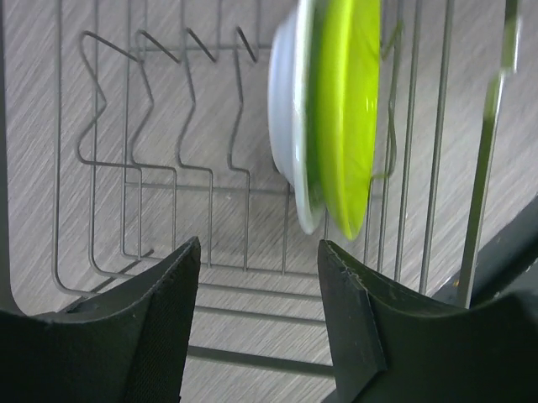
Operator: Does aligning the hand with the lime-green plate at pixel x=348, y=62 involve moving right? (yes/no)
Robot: Yes
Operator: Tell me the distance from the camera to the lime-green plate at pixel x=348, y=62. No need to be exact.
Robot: 5 in
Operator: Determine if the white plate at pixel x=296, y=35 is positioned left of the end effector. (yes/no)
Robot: No
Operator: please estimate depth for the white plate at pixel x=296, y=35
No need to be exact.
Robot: 5 in
